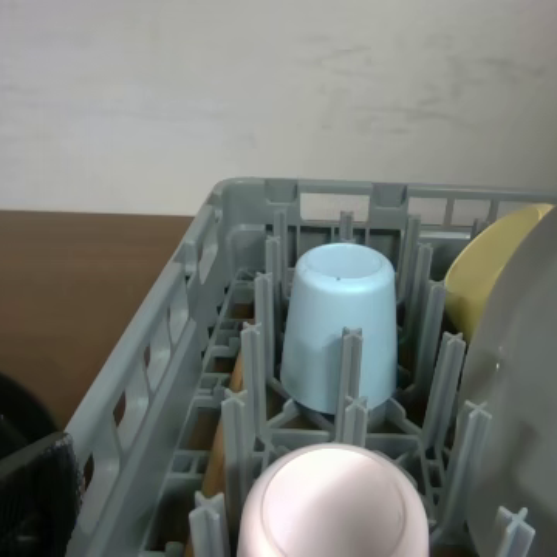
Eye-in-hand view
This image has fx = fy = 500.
If the hand keeps moving straight where it points, how far until the fingertips are level with the light-blue cup at pixel (344, 296)? I need it in inches. Return JSON. Answer: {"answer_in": 6.9}
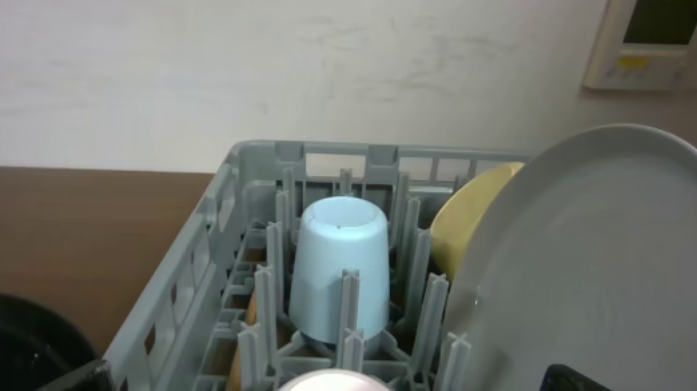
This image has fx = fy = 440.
If the hand keeps moving straight where it points, how far until the fingertips are level with the grey plate at pixel (600, 288)? I need it in inches. Return JSON. Answer: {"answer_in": 4.0}
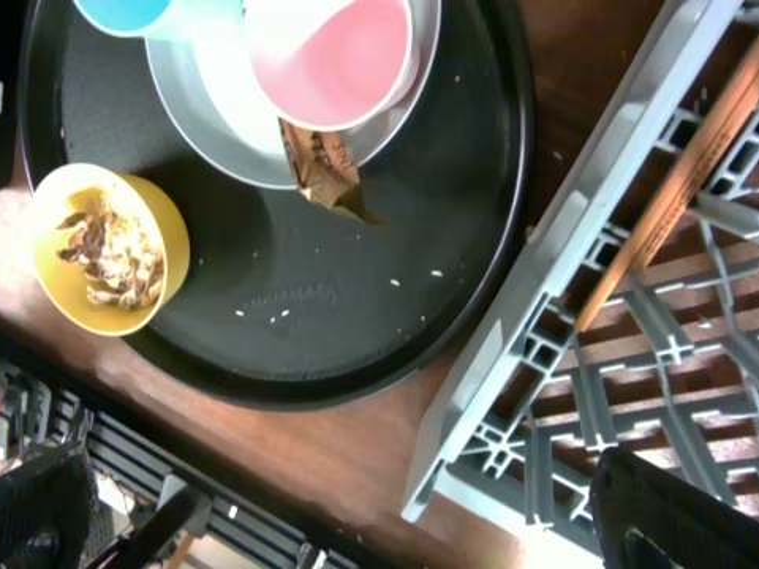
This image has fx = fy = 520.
If the hand keeps moving straight where it points, how far until the fingertips are level with the light-blue cup at pixel (179, 22)? I need it in inches. Return JSON. Answer: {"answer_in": 8.5}
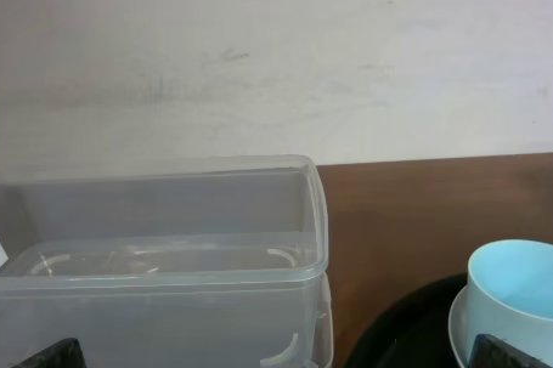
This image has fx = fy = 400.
If the hand keeps moving straight where it points, how far until the fingertips are level with the light-blue cup at pixel (542, 295)? I need it in inches. Return JSON. Answer: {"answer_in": 5.7}
